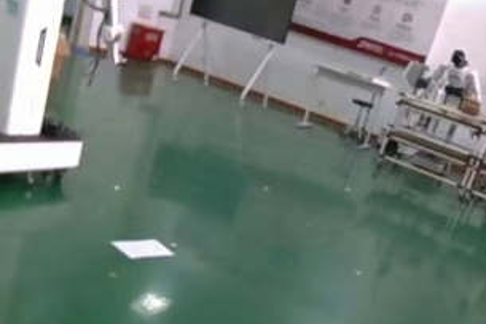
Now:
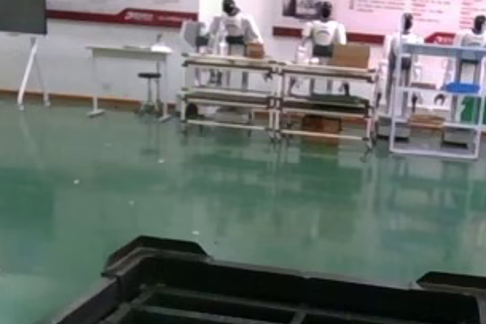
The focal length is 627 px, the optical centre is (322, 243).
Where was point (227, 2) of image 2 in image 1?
[457, 53]
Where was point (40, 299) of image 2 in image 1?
[200, 293]
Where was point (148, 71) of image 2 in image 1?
[363, 99]
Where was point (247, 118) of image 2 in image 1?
[442, 169]
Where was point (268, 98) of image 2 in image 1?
[469, 155]
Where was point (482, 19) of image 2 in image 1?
out of view
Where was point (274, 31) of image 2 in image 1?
out of view
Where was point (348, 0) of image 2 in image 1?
out of view
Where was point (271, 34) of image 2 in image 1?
out of view
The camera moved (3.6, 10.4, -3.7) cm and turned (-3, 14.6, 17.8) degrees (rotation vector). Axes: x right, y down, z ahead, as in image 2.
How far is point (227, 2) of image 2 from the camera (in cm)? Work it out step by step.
Match in image 1: (457, 53)
Lens distortion: small
With the camera's turn undone = (457, 53) rotated by (3, -14.6, -17.8) degrees = (229, 11)
Shift in y = 11 - 2 = 9 px, too small to triangulate
Estimated depth ≈ 621.7 cm
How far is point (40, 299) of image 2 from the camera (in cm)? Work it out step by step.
Match in image 1: (200, 293)
Lens distortion: small
With the camera's turn undone = (200, 293) rotated by (3, -14.6, -17.8) degrees = (44, 327)
Shift in y = 327 - 299 = 28 px
Pixels from centre = 327 - 243 = 84 px
Depth = (focal length * move down - pixels from centre * move ahead) / shift = (627 * 10.4 - 84 * (-3.7)) / 28 = (6520.8 - (-310.8)) / 28 = 6831.6 / 28 = 244.0 cm
